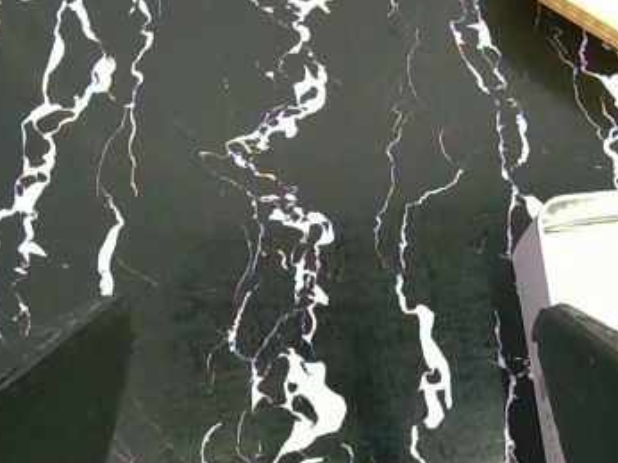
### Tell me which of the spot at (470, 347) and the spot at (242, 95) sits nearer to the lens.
spot at (470, 347)

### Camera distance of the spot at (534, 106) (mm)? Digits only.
332

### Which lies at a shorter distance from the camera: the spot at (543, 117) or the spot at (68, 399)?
spot at (68, 399)

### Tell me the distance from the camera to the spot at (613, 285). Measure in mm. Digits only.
274

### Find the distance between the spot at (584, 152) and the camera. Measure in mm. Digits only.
323

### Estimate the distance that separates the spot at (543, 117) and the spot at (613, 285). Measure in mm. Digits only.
96

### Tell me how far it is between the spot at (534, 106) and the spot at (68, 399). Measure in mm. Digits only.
271

